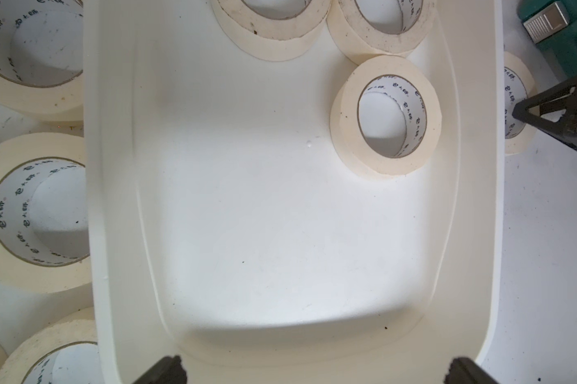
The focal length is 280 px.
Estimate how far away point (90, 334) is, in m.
0.220
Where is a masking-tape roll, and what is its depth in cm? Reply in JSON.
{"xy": [21, 236], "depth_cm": 22.3}
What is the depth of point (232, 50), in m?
0.277
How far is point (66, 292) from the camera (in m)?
0.246
